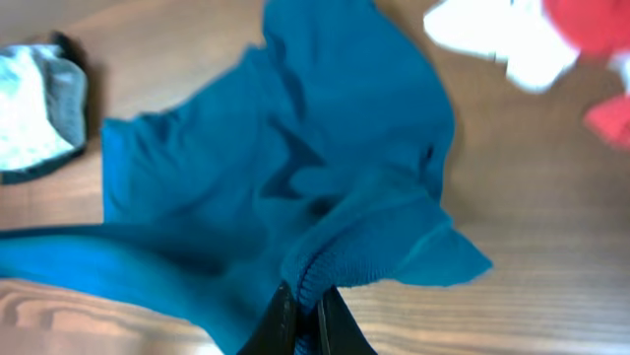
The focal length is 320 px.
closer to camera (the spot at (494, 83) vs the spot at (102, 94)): spot at (494, 83)
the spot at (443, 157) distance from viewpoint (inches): 15.6
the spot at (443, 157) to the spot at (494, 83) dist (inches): 4.2
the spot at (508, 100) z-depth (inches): 14.9
